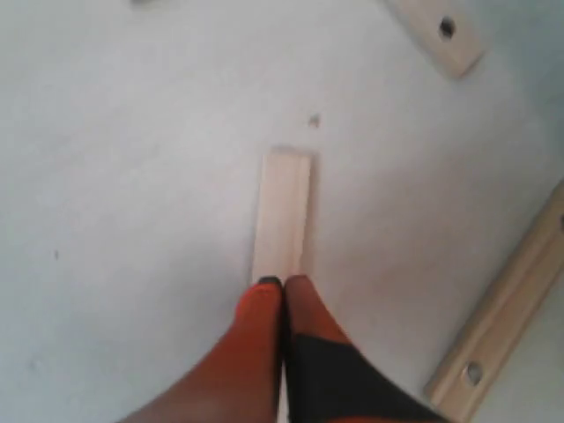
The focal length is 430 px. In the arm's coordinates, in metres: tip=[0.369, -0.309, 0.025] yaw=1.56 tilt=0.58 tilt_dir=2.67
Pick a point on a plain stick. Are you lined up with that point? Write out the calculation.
Plain stick: at (284, 207)
Where the gripper would land: (256, 297)
Gap right in the image ≈ 0.010 m
Gap up in the image ≈ 0.032 m
Image right, in the arm's axes = (cos(yaw), sin(yaw)) = (cos(1.56), sin(1.56)) = (0.011, 1.000)
Image up, in the arm's axes = (-sin(yaw), cos(yaw)) = (-1.000, 0.011)
Move = gap right * image right + gap up * image up = 0.010 * (0.011, 1.000) + 0.032 * (-1.000, 0.011) = (-0.032, 0.010) m
New position = tip + move = (0.369, -0.309) + (-0.032, 0.010) = (0.337, -0.299) m
Length of the move = sqrt((-0.032)^2 + 0.010^2) = 0.034 m
Lined up (within 0.02 m)? 0.034 >= 0.02, so no
